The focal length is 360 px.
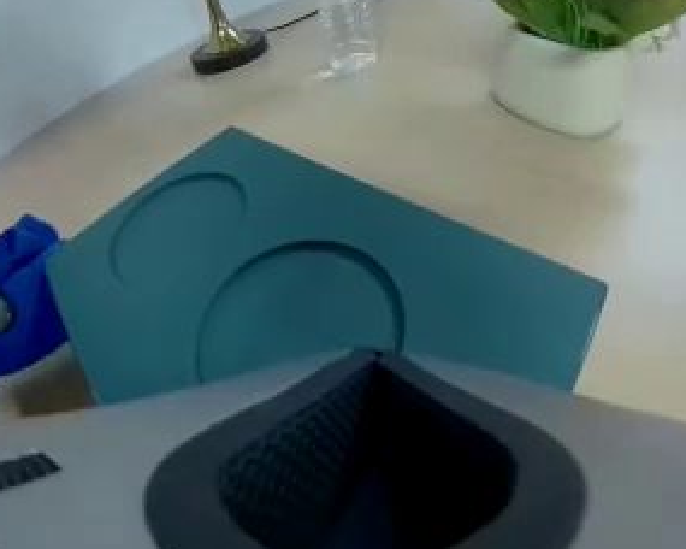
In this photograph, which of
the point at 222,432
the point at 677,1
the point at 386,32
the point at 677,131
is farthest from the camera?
the point at 386,32

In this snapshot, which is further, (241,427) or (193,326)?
(193,326)

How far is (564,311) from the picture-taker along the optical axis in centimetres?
11.7

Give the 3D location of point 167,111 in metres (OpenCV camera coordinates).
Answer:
(-0.244, -0.207, 0.438)

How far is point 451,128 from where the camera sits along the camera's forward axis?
296 millimetres

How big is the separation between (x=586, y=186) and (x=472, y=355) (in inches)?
7.45

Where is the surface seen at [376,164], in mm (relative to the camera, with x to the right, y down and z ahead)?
(27, -90, 289)

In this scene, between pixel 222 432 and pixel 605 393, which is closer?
pixel 222 432

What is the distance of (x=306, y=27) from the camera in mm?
542

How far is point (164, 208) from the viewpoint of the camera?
198 mm

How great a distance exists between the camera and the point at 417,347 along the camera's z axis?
134 millimetres

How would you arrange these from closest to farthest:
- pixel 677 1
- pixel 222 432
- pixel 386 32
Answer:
pixel 222 432
pixel 677 1
pixel 386 32

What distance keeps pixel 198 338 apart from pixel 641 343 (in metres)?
0.214

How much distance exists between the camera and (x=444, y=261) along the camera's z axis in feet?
0.457

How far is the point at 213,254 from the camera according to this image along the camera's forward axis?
0.556 feet

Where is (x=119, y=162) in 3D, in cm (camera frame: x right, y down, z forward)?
(-26.5, -11.7, 38.2)

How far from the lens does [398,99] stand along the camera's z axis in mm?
341

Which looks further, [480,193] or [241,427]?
[480,193]

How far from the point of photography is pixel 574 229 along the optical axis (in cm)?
21.1

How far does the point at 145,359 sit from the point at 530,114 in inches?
12.81

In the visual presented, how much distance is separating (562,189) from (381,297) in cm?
18.3

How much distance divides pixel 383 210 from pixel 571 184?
0.170 meters

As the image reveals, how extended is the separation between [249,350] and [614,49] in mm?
317
